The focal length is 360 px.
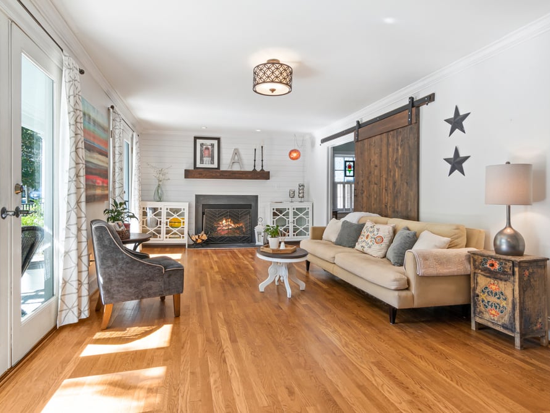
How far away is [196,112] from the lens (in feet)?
20.2

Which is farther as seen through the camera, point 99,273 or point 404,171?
point 404,171

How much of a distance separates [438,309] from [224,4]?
3.45 m

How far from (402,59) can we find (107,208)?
389 centimetres

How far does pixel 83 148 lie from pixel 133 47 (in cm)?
110

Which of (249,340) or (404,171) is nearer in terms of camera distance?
(249,340)

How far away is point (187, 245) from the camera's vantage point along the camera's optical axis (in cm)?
779

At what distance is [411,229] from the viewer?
405 cm

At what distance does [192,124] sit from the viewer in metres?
7.27

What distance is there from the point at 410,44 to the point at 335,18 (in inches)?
36.8

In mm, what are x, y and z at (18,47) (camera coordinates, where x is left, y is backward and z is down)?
(1669, -2334, -1032)

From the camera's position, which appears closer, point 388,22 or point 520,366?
point 520,366

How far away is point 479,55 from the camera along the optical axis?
3.54 metres

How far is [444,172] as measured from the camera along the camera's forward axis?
4091 millimetres

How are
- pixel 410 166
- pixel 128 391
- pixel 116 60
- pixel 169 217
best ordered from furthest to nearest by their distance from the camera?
pixel 169 217
pixel 410 166
pixel 116 60
pixel 128 391

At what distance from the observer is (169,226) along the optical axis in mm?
7654

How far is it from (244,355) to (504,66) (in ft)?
11.1

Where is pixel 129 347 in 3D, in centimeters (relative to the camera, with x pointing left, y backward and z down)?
(107, -264, 104)

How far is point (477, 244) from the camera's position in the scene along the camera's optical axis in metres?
3.41

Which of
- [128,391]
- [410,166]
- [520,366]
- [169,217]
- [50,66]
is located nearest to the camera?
[128,391]

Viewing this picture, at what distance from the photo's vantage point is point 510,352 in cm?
263

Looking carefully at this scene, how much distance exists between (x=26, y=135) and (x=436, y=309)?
3912 mm

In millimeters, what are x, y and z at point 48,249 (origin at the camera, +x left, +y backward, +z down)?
(1835, -2903, 351)
